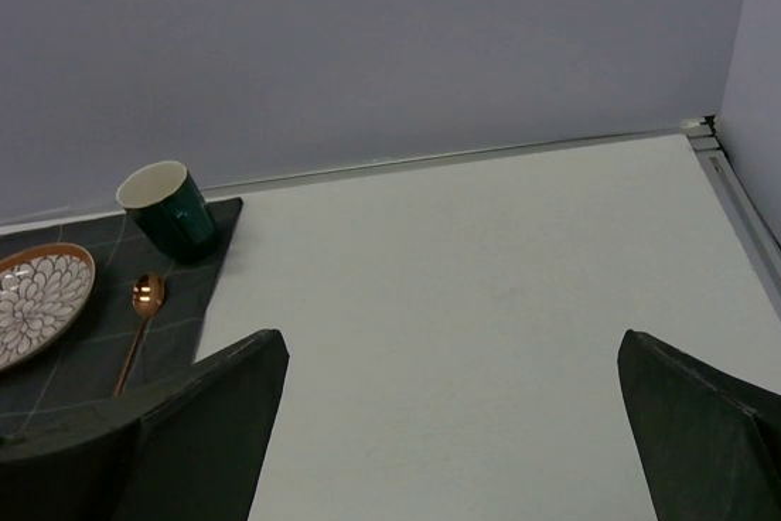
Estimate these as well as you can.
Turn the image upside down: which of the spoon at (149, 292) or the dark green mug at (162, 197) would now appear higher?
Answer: The spoon.
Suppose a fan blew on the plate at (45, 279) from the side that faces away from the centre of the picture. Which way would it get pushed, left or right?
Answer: Right.
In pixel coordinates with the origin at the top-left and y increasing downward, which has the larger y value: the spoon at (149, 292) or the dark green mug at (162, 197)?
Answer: The spoon.
